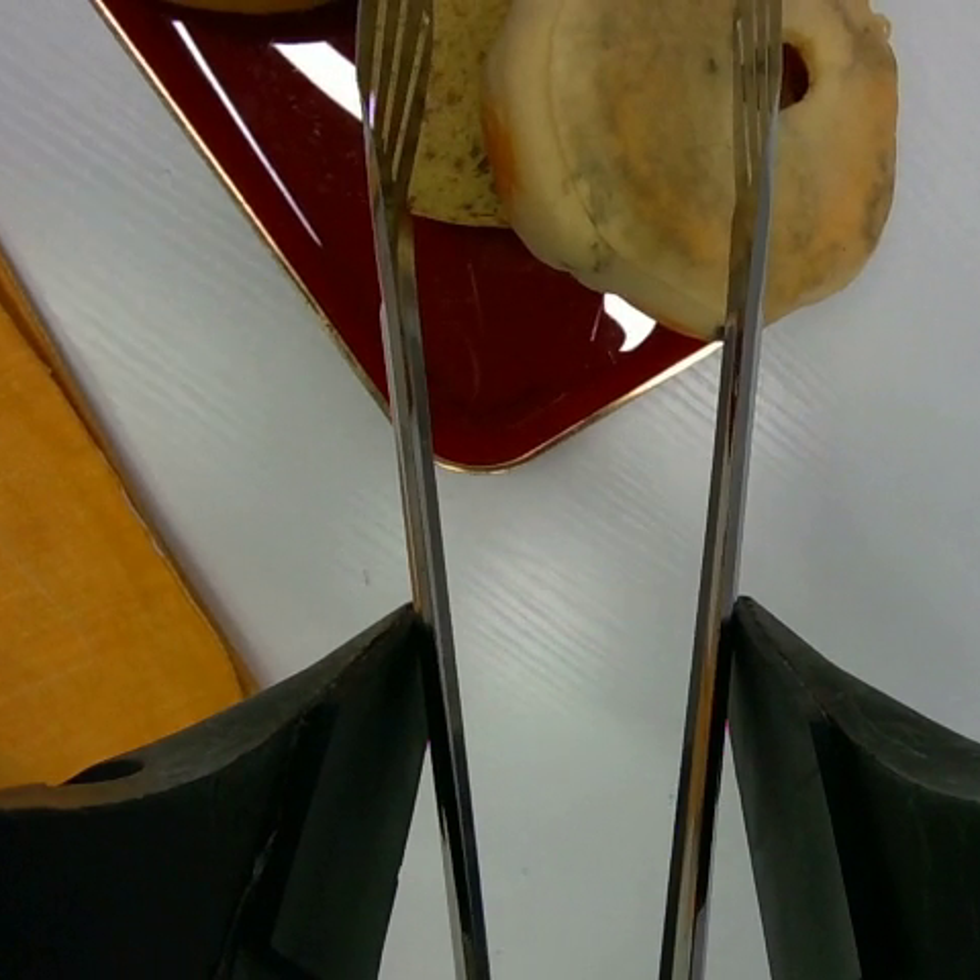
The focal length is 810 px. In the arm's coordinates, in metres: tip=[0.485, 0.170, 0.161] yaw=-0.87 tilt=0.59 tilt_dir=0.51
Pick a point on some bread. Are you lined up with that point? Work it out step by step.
Bread: pixel (623, 143)
Where the gripper would land: (546, 456)
Error right in the picture ≈ 0.016 m
Error up in the picture ≈ 0.082 m
Picture right, in the arm's axes = (cos(yaw), sin(yaw)) = (cos(-0.87), sin(-0.87)) = (0.645, -0.764)
Picture up, in the arm's axes = (-sin(yaw), cos(yaw)) = (0.764, 0.645)
Move = error right · picture right + error up · picture up = 0.016 · (0.645, -0.764) + 0.082 · (0.764, 0.645) = (0.073, 0.041) m
New position = tip + move = (0.485, 0.170) + (0.073, 0.041) = (0.558, 0.211) m
Distance to move = √(0.073² + 0.041²) = 0.084 m
Lined up (within 0.02 m)? 0.084 ≥ 0.02, so no
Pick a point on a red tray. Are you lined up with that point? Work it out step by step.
Red tray: pixel (501, 337)
Where the gripper would land: (546, 456)
Error right in the picture ≈ -0.012 m
Error up in the picture ≈ 0.037 m
Picture right, in the arm's axes = (cos(yaw), sin(yaw)) = (cos(-0.87), sin(-0.87)) = (0.645, -0.764)
Picture up, in the arm's axes = (-sin(yaw), cos(yaw)) = (0.764, 0.645)
Move = error right · picture right + error up · picture up = -0.012 · (0.645, -0.764) + 0.037 · (0.764, 0.645) = (0.021, 0.033) m
New position = tip + move = (0.485, 0.170) + (0.021, 0.033) = (0.506, 0.203) m
Distance to move = √(0.021² + 0.033²) = 0.039 m
Lined up (within 0.02 m)? 0.039 ≥ 0.02, so no
